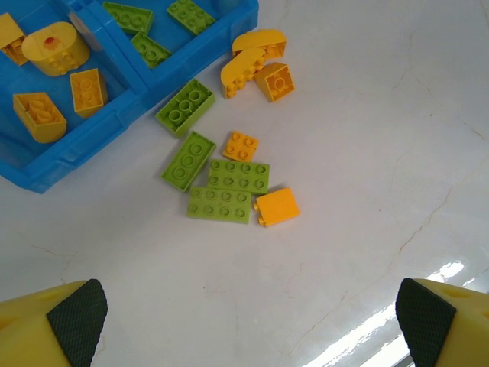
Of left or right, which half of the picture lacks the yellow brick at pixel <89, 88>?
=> right
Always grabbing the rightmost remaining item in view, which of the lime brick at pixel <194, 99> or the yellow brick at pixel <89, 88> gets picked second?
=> the yellow brick
